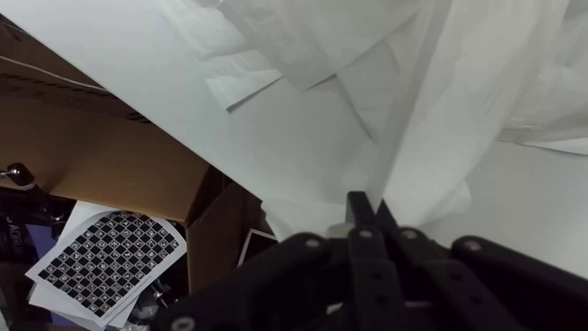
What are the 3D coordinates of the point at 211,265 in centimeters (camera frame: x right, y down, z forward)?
(-21.6, 26.4, 101.1)

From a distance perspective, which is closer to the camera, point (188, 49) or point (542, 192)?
point (188, 49)

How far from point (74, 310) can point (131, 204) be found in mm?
309

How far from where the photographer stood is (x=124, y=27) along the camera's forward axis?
12.78 inches

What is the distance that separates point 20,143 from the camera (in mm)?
881

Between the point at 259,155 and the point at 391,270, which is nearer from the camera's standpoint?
the point at 391,270

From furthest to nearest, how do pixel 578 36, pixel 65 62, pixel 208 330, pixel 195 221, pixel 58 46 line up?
pixel 65 62, pixel 195 221, pixel 58 46, pixel 578 36, pixel 208 330

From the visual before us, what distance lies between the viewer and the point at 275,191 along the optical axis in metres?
0.40

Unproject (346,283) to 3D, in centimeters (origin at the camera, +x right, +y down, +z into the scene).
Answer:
(1.7, 3.8, 12.4)

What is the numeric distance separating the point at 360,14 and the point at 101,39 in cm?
21.9

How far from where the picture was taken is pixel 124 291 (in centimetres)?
89.0

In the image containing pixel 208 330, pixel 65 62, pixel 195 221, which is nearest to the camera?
pixel 208 330

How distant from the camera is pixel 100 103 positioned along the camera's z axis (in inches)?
43.40

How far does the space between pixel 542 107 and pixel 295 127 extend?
8.13 inches

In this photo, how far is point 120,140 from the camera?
925 millimetres

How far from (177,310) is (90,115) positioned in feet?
3.36

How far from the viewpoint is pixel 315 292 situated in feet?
0.40

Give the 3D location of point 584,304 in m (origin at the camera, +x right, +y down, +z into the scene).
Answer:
(0.072, 0.034, 0.094)

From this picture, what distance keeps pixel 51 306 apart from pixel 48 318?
162 mm

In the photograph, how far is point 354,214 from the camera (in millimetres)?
149

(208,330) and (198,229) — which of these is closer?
(208,330)

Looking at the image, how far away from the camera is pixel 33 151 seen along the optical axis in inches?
34.13

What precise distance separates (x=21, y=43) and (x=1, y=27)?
74 millimetres
